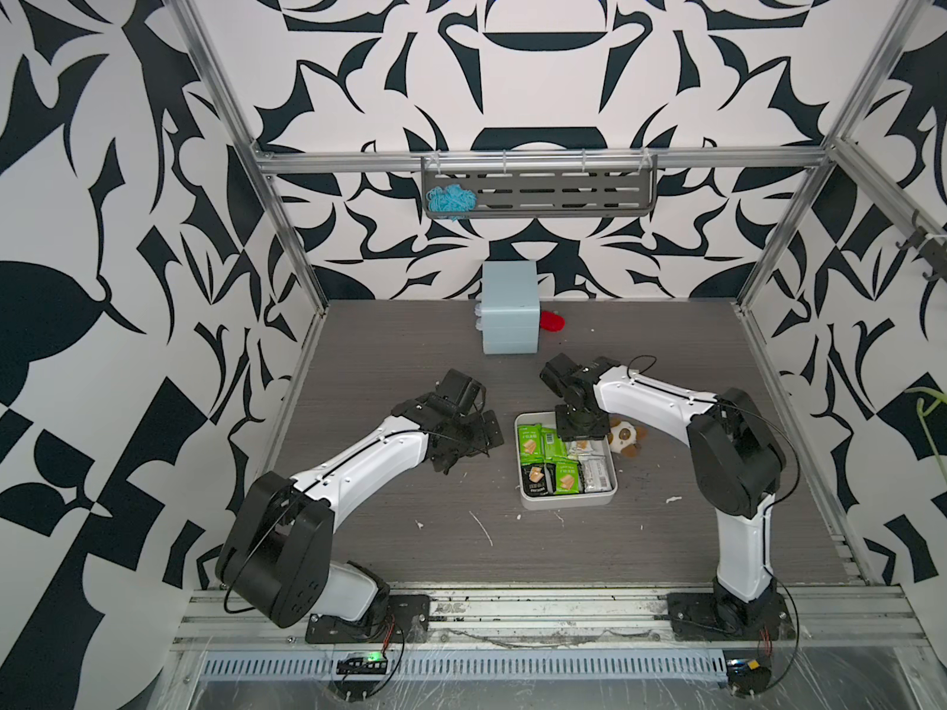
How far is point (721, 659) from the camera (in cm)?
72.4
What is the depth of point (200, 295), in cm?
81.1
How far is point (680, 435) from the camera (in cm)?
56.3
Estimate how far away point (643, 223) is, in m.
1.09
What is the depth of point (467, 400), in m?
0.71
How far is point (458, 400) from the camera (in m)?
0.70
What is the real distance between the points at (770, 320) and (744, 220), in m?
0.28
